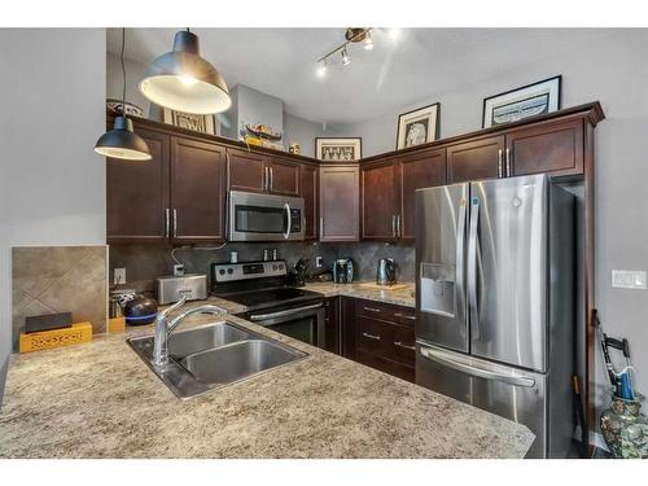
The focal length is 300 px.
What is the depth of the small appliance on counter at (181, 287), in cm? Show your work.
Edge pixels: (156, 291), (207, 287)
True size: about 39.3 cm
Size in pixels = sqrt((207 - 156)^2 + (291 - 287)^2) = 51 px
Depth = focal length * true size / size in pixels = 300 * 39.3 / 51 = 231.2 cm
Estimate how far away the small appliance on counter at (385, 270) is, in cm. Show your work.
Edge pixels: (386, 257), (386, 285)
True size: about 28.6 cm
Size in pixels = 285 - 257 = 28 px
Depth = focal length * true size / size in pixels = 300 * 28.6 / 28 = 306.4 cm
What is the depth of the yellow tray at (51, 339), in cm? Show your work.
Edge pixels: (18, 344), (92, 330)
True size: about 34.8 cm
Size in pixels = sqrt((92 - 18)^2 + (344 - 330)^2) = 75 px
Depth = focal length * true size / size in pixels = 300 * 34.8 / 75 = 139.2 cm
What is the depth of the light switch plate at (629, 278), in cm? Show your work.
Edge pixels: (611, 278), (647, 280)
True size: about 23.6 cm
Size in pixels = sqrt((647 - 611)^2 + (280 - 278)^2) = 36 px
Depth = focal length * true size / size in pixels = 300 * 23.6 / 36 = 196.7 cm
